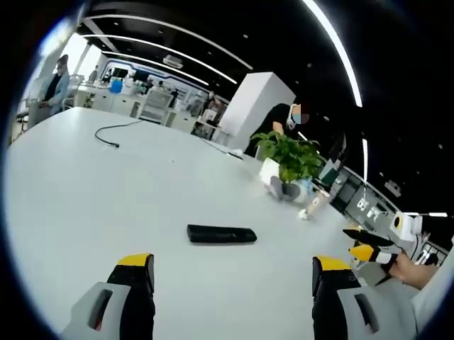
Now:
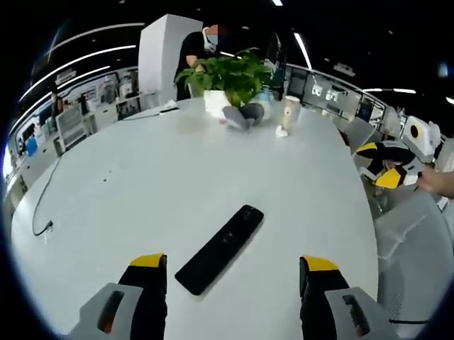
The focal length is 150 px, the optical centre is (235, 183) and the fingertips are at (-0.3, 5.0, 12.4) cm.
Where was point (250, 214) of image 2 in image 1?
[249, 235]
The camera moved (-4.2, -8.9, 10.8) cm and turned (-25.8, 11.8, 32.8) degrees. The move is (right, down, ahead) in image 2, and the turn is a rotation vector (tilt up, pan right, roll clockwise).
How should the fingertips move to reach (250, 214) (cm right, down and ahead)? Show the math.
Same point in image 1: (249, 235)
Lens distortion: small
Corrected for the turn = (249, 235) rotated by (25.8, -11.8, -32.8) degrees = (225, 162)
Disparity in y = 162 - 214 = -52 px
Pixels from centre = 162 - 183 = -21 px
Depth = (focal length * move down - pixels from centre * move ahead) / disparity = (150 * (-8.9) - (-21) * 10.8) / (-52) = (-1335 - (-226.8)) / (-52) = -1108.2 / (-52) = 21.3 cm
Right of the camera ~ 2.1 cm
Down from the camera ~ 4.6 cm
Offset = (right, down, depth) - fingertips = (2.1, 4.6, 21.3) - (-0.3, 5.0, 12.4) = (2.4, -0.4, 8.9) cm
Between the fingers? no
